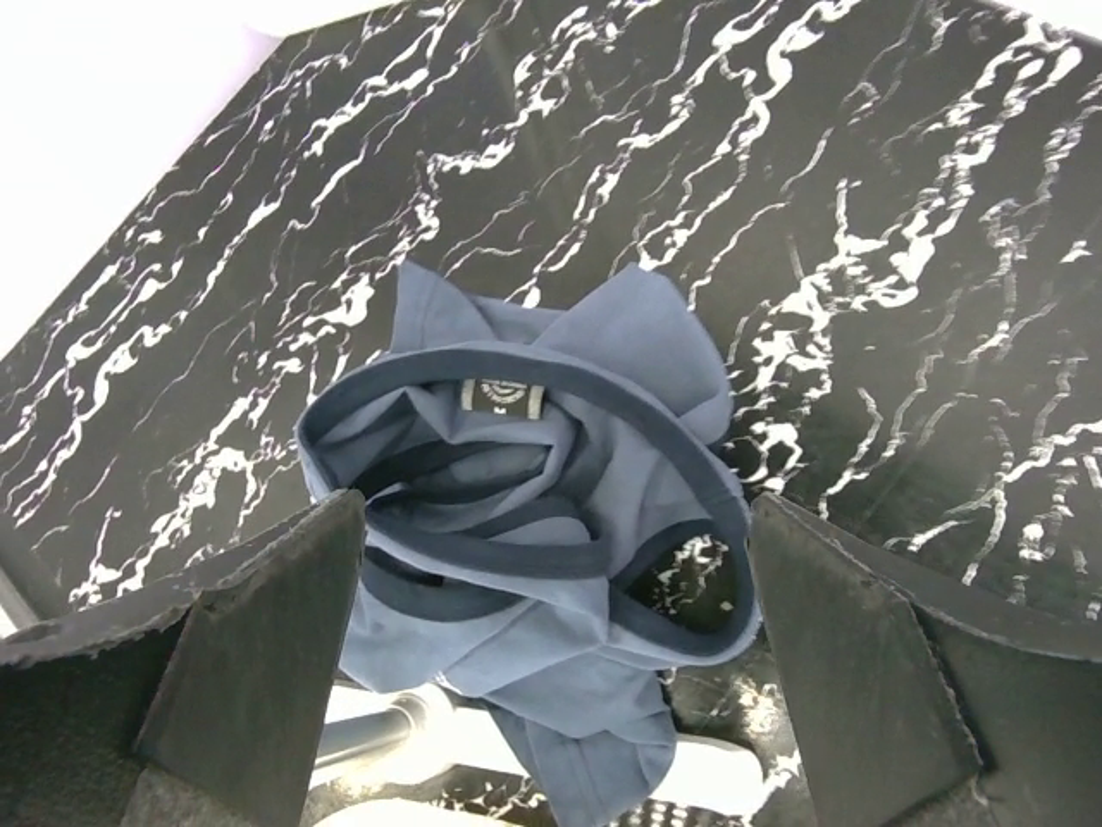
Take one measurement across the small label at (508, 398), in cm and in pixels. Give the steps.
True span ≈ 4.1 cm
Edges: (461, 391), (541, 403)
Span in the image = √((541 − 461)² + (403 − 391)²) = 81 px
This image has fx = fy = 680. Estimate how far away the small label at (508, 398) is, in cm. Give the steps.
Depth = focal length × true span ÷ span in the image = 680 × 4.1 ÷ 81 = 34.4 cm
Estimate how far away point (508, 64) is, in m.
0.511
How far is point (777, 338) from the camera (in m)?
0.407
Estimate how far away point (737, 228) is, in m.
0.432
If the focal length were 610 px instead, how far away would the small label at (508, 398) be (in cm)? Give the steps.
Depth = focal length × true span ÷ span in the image = 610 × 4.1 ÷ 81 = 30.9 cm
